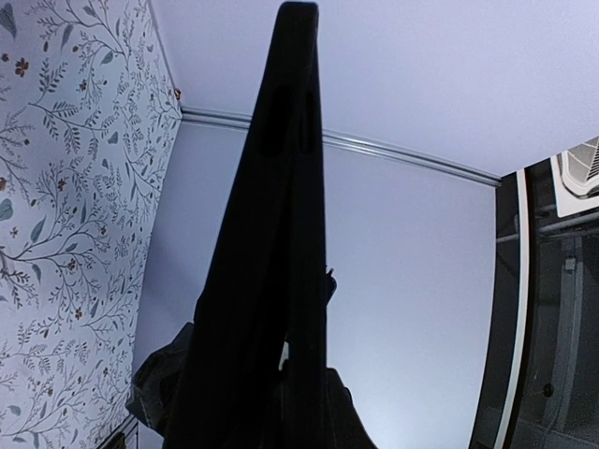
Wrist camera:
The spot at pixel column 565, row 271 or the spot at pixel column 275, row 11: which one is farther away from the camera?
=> the spot at pixel column 565, row 271
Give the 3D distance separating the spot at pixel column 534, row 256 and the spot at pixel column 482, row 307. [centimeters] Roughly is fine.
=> about 168cm
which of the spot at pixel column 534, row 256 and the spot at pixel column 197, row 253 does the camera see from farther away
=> the spot at pixel column 534, row 256
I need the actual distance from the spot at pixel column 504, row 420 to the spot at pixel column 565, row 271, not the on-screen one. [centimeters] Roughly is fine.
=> about 113cm
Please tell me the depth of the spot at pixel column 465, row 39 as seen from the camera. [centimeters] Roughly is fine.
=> about 40cm
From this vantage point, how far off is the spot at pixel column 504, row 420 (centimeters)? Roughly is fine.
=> about 153cm
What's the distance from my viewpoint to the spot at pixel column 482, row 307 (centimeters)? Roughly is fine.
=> about 79cm
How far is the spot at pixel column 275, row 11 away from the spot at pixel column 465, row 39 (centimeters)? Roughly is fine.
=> about 30cm
